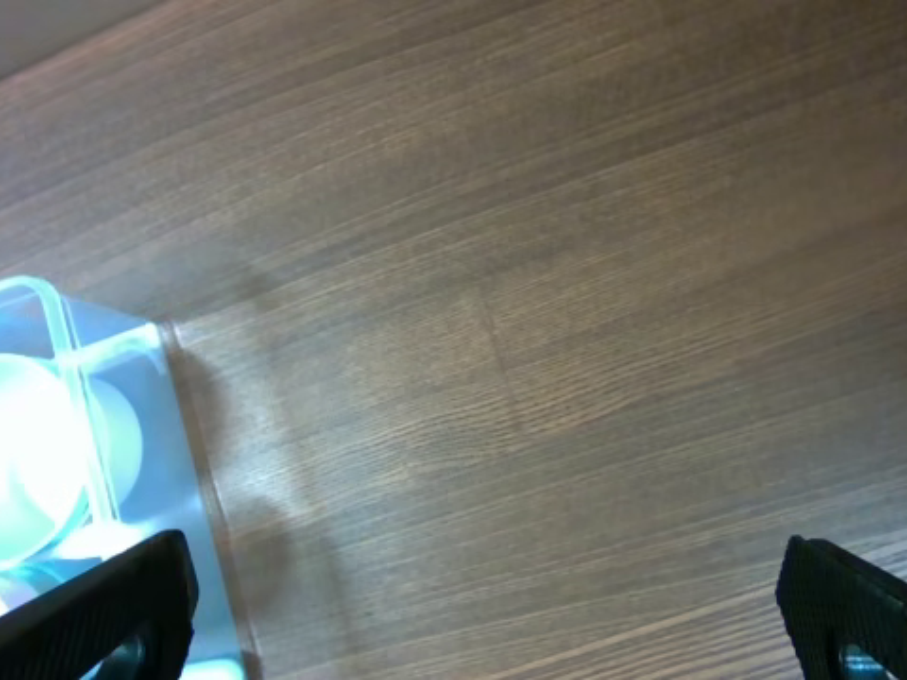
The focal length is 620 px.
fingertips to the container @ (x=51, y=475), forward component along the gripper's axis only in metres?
0.244 m
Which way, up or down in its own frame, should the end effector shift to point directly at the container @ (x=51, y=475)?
down
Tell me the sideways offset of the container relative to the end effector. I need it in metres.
0.292 m to the left
